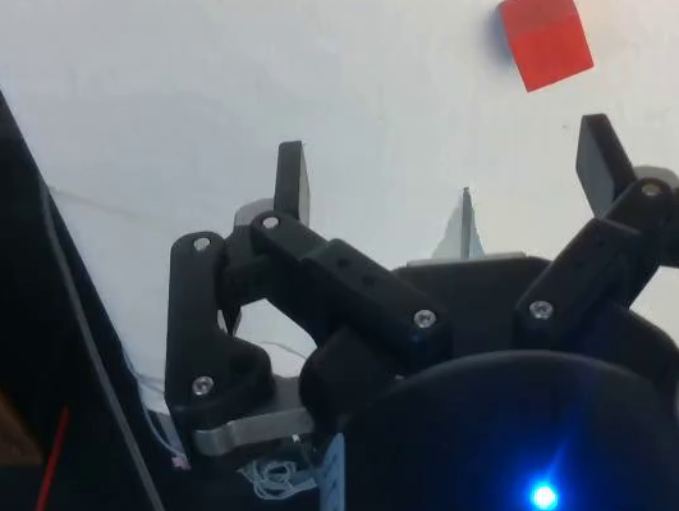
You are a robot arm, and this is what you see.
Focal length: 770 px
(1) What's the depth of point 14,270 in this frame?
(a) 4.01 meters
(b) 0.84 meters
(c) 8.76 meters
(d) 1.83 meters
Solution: d
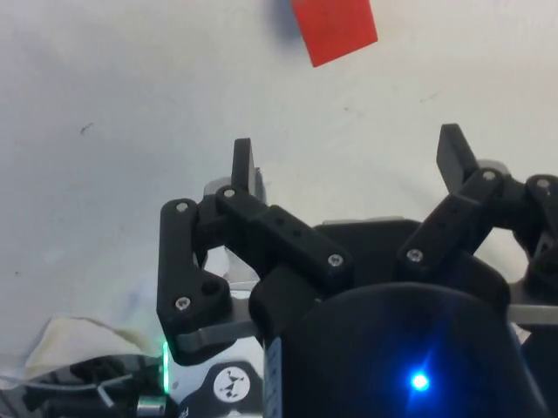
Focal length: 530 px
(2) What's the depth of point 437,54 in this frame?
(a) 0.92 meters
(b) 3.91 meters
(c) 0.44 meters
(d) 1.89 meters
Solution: c
